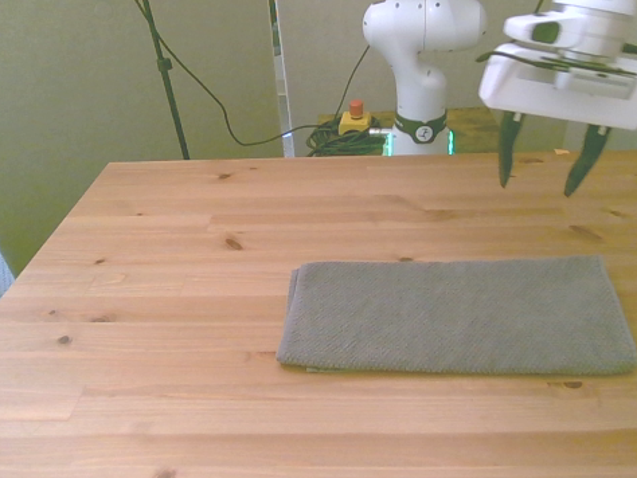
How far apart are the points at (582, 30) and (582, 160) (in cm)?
16.6
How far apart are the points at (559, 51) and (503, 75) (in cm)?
6.4
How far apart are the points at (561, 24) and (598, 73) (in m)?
0.081
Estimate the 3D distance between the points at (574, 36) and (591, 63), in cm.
4.2
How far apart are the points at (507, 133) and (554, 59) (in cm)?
10.0
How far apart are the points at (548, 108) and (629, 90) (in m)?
0.094
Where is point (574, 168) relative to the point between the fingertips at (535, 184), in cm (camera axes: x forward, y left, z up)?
-1.2, -4.5, 2.0
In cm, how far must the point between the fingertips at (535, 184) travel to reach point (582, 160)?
6.2
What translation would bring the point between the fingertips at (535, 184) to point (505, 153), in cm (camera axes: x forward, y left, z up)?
-2.7, 4.6, 3.7
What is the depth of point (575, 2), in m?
0.570
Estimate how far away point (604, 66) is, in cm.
59.7
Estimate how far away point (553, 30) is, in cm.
57.4
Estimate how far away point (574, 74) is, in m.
0.610
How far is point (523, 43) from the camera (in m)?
0.588
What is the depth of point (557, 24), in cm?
57.1
